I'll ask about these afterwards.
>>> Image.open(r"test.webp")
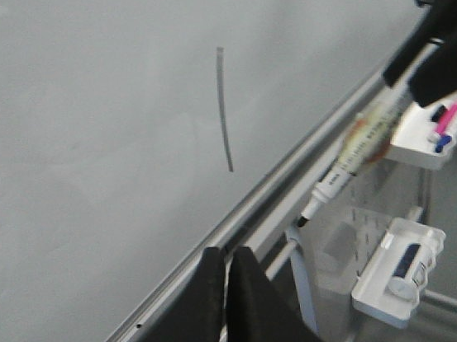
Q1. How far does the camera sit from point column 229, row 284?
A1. 9.8 cm

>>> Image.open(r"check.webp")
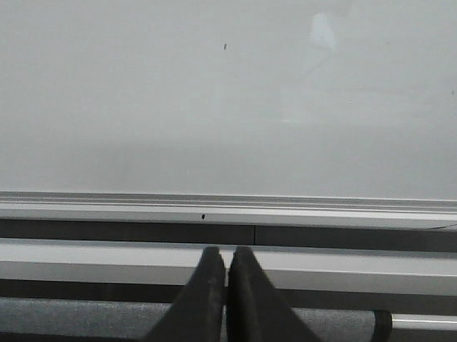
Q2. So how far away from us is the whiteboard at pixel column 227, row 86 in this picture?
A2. 25.1 cm

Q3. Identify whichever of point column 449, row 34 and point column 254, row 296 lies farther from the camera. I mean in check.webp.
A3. point column 449, row 34

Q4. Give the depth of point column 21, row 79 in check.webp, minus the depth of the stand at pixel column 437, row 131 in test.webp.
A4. -32.1 cm

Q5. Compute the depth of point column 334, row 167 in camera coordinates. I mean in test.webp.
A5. 25.3 cm

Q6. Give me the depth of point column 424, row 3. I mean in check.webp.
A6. 22.4 cm

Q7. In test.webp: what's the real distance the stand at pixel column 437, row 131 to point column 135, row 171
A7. 49.0 cm

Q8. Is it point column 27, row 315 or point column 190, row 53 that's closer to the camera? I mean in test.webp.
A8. point column 27, row 315

